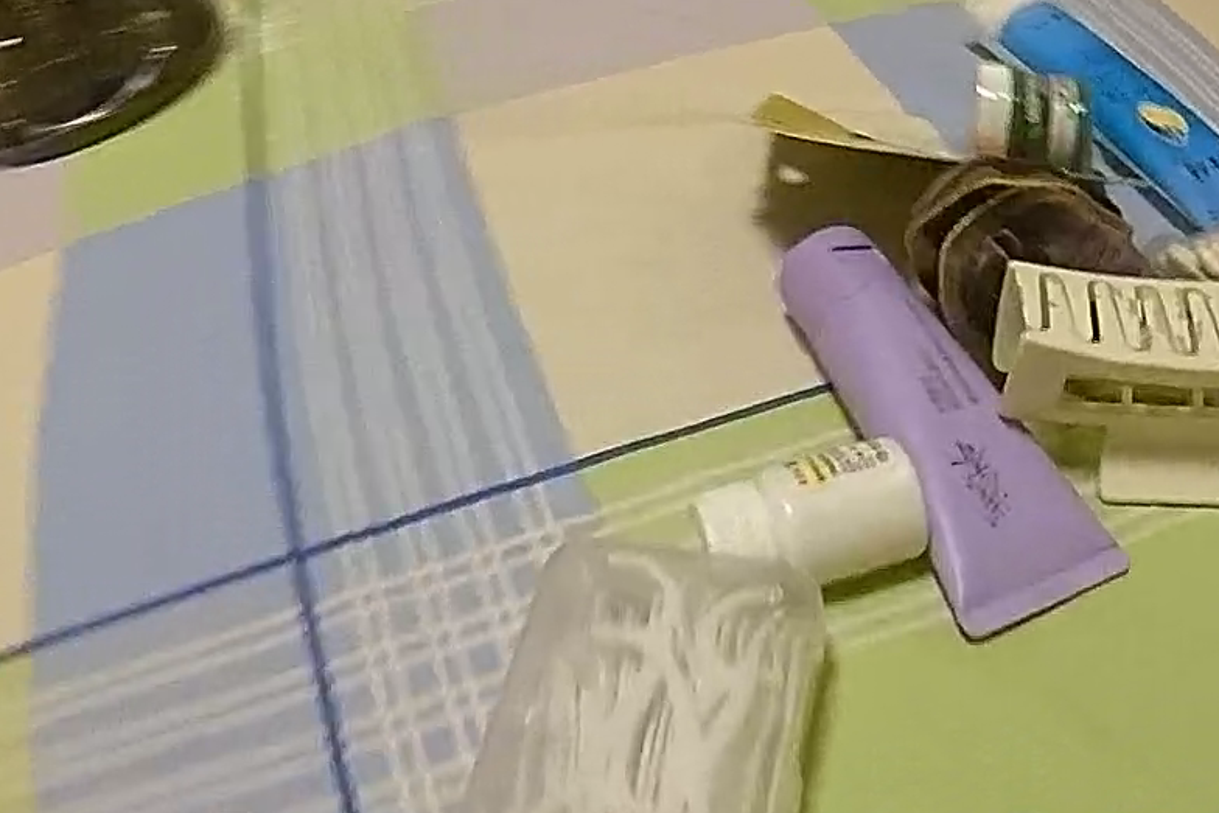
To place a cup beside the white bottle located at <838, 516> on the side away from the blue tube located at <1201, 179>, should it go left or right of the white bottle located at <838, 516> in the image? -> left
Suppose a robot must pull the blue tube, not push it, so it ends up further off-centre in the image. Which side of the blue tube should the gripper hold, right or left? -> right
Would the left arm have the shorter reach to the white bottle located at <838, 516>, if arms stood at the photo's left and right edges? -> no
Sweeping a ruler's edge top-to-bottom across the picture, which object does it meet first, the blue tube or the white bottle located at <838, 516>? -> the blue tube
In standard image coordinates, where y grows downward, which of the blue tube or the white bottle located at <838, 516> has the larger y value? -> the white bottle
